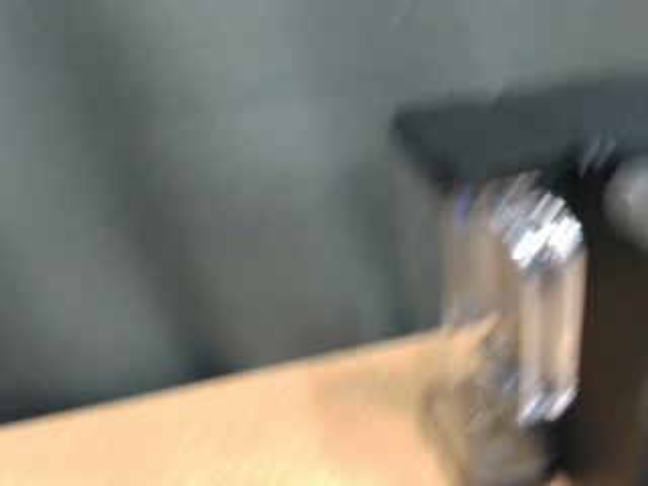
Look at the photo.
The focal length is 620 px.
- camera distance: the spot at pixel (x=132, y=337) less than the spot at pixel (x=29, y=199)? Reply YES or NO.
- NO
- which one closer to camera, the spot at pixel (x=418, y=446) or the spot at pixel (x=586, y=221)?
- the spot at pixel (x=586, y=221)
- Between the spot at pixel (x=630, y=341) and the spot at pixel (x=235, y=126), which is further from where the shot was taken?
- the spot at pixel (x=235, y=126)
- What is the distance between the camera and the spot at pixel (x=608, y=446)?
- roughly 40.8 centimetres
